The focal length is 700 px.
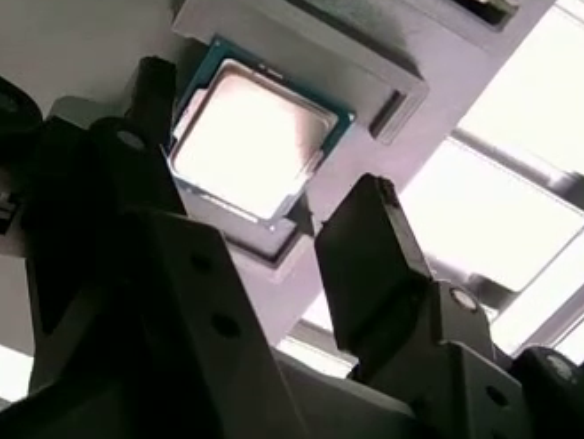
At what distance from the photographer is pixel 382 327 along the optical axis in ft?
0.421

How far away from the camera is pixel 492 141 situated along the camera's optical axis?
19.2 centimetres

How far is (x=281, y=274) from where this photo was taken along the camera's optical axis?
186mm

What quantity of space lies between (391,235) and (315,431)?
0.061 m

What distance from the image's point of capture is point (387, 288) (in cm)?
12.9

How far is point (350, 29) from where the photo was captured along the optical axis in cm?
16.4

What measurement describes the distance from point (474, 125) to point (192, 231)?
11.7cm

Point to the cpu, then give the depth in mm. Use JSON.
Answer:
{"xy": [254, 139], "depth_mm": 163}

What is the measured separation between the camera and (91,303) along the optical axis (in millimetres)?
91

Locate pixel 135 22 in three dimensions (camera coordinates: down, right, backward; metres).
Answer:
(-0.046, -0.036, -0.160)

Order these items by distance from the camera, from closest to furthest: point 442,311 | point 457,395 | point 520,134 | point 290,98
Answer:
point 457,395 < point 442,311 < point 290,98 < point 520,134

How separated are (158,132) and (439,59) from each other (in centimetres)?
8.1

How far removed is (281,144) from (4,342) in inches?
4.36

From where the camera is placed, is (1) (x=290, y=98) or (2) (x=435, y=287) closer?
(2) (x=435, y=287)

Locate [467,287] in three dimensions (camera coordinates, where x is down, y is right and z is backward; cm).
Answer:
(2.0, 5.2, -21.9)

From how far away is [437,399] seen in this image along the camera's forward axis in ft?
0.317

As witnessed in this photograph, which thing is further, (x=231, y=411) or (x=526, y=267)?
(x=526, y=267)

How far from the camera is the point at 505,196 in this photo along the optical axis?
0.661 feet
